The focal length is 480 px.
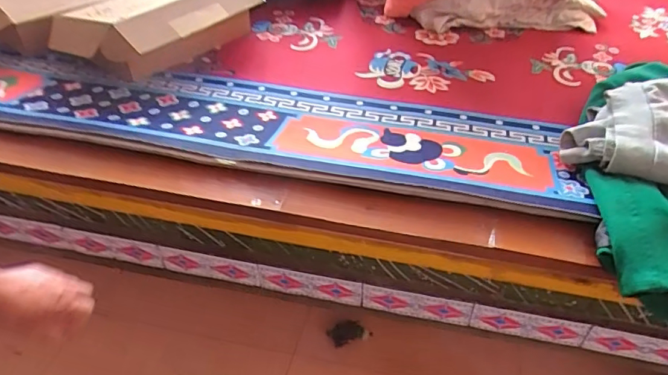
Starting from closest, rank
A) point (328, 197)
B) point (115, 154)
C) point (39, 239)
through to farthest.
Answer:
point (328, 197) < point (115, 154) < point (39, 239)

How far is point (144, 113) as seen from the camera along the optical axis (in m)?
0.982

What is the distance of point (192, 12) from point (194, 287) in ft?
2.266

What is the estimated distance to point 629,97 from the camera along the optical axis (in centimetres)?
84.3

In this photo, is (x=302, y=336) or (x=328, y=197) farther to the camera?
(x=302, y=336)

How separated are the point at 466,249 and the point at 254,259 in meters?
0.390

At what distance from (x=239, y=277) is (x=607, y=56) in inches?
40.33

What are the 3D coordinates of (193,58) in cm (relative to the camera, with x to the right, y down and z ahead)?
(-34.0, -31.5, 121.1)

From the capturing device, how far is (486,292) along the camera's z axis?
81.8 cm

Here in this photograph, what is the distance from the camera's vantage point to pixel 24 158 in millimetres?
897

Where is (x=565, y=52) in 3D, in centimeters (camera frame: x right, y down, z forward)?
(58.1, -33.9, 117.0)

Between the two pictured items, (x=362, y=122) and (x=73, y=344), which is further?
(x=73, y=344)

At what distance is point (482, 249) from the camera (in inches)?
28.64

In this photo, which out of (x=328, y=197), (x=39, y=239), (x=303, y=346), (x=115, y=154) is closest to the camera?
(x=328, y=197)

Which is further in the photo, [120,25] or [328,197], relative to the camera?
[120,25]

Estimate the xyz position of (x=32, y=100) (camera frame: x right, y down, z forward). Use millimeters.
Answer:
(-595, -172, 1013)

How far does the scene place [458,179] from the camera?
2.671 ft

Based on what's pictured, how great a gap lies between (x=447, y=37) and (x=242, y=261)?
2.579 ft

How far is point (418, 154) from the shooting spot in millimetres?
881

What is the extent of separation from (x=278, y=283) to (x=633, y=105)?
71.8 centimetres

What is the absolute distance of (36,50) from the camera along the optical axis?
47.19 inches

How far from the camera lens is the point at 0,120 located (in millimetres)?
971

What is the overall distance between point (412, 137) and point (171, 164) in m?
0.439
